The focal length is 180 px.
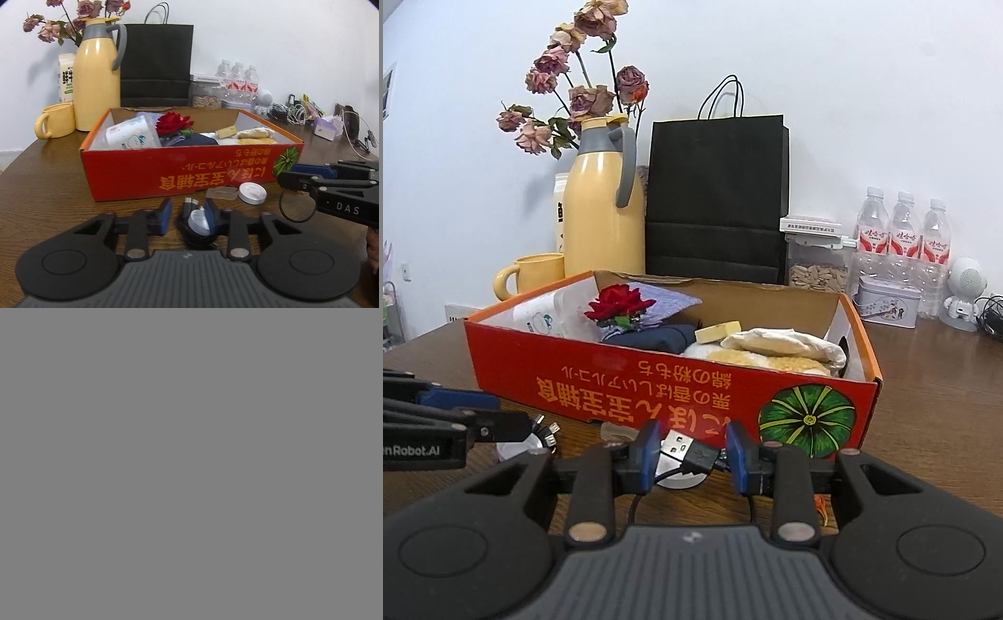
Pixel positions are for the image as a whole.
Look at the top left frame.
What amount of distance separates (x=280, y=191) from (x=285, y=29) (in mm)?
844

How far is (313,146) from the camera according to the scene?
465mm

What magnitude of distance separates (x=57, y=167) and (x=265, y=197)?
1.124ft

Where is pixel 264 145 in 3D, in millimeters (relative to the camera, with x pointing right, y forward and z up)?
(101, 222, 18)

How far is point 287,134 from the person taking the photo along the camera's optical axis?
289 millimetres

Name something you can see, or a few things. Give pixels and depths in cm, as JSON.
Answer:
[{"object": "red cardboard box", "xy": [189, 175], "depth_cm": 21.1}, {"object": "yellow mug", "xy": [56, 120], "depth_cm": 34.9}, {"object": "black paper bag", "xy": [156, 63], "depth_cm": 50.8}, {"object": "tissue pack", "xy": [328, 125], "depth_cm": 55.7}, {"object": "yellow thermos jug", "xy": [97, 78], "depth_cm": 36.2}, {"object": "white round disc", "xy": [252, 193], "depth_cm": 22.5}]

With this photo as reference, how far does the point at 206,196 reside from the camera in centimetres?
22.6

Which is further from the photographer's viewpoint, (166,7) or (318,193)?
(166,7)

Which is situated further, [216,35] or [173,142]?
[216,35]

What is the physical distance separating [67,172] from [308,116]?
0.987 metres

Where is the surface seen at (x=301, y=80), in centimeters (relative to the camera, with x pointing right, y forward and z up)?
(61.5, 74.7, 42.1)

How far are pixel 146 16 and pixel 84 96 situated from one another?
41.2 centimetres

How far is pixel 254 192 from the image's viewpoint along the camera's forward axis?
0.745ft

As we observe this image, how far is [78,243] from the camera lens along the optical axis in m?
0.057

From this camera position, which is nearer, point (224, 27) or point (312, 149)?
point (312, 149)

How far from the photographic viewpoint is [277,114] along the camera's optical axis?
727mm

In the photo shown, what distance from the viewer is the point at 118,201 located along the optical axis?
0.670ft

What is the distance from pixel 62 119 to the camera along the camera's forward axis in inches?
14.30
